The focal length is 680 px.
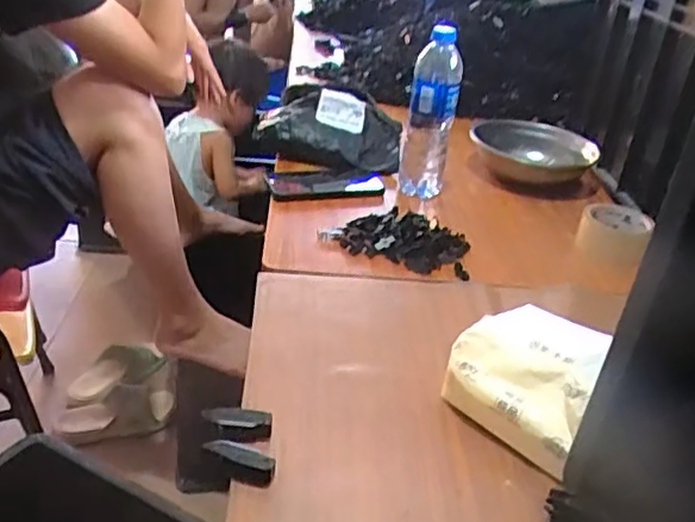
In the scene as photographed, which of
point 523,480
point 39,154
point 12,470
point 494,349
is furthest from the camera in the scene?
point 12,470

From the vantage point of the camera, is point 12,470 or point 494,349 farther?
point 12,470

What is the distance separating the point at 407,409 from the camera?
0.600m

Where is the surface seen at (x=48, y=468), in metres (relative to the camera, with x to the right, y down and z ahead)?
(-0.411, 0.285, 0.930)

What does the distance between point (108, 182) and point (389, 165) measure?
1.474 feet

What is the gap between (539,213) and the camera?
104.2 cm

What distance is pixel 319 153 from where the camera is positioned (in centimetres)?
109.0

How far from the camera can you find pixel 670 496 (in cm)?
46.9

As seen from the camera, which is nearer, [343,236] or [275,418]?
[275,418]

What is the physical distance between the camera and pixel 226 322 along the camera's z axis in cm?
105.5

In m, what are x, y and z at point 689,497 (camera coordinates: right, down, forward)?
(0.234, 0.162, 0.464)

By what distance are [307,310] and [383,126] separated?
1.776 ft

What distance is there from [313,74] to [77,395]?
0.924 meters

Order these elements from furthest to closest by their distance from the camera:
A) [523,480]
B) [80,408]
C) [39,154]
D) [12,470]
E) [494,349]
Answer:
1. [80,408]
2. [12,470]
3. [39,154]
4. [494,349]
5. [523,480]

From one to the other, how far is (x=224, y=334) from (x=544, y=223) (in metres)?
0.518

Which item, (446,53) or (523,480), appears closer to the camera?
(523,480)

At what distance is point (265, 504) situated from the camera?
1.605 ft

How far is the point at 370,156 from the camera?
113.0 cm

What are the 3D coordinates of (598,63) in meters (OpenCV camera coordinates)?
(0.463, -0.364, 1.254)

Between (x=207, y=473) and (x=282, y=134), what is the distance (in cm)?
65.3

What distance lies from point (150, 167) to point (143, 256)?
15.6 centimetres

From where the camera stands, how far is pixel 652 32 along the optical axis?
1.077 meters

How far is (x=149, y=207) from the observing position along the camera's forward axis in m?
0.946
